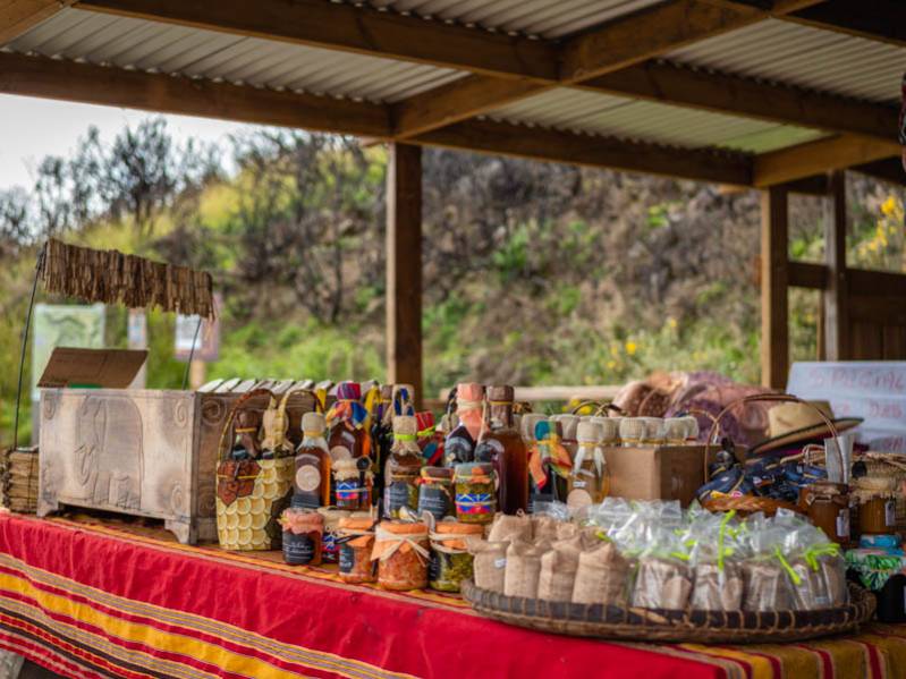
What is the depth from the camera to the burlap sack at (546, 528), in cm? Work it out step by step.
Opposite edges: (533, 526), (564, 526)
True span parallel to the image plane: about 5.3 cm
Span in the image = 564 - 533 = 31 px
Focal length: about 1160 px
Distance from the camera = focal length * true span / span in the image = 1160 * 5.3 / 31 = 198.3 cm
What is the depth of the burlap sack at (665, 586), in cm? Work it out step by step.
Opposite edges: (634, 583), (692, 583)
True span parallel to the image plane: about 8.5 cm
Span in the image = 692 - 634 = 58 px
Distance from the camera = focal length * true span / span in the image = 1160 * 8.5 / 58 = 170.0 cm
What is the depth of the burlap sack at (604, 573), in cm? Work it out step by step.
Opposite edges: (603, 542), (602, 604)
True span parallel to the image plane: about 9.3 cm
Span in the image = sqrt((603 - 602)^2 + (604 - 542)^2) = 62 px
Distance from the camera = focal length * true span / span in the image = 1160 * 9.3 / 62 = 174.0 cm
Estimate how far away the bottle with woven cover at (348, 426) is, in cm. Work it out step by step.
Opposite edges: (348, 380), (351, 458)
True span parallel to the image plane: about 17.3 cm
Span in the image = sqrt((351 - 348)^2 + (458 - 380)^2) = 78 px
Distance from the camera = focal length * true span / span in the image = 1160 * 17.3 / 78 = 257.3 cm
